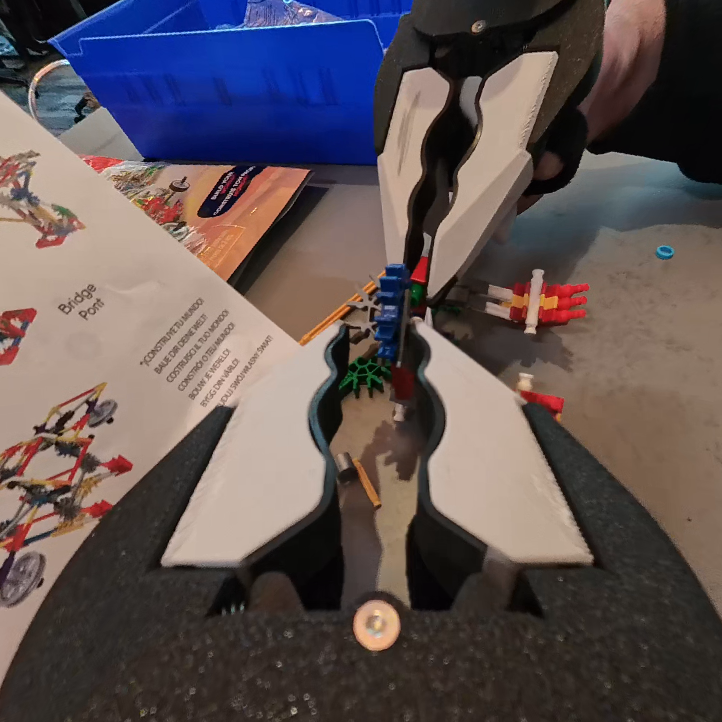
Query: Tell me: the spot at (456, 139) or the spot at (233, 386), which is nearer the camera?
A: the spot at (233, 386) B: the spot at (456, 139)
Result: A
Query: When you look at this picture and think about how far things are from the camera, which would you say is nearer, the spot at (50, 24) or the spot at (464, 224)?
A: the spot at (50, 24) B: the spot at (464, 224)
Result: B
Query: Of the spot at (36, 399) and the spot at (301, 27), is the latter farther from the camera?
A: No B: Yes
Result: B
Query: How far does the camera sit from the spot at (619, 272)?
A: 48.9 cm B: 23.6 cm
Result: B
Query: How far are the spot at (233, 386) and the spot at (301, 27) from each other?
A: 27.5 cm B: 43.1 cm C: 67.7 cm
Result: A
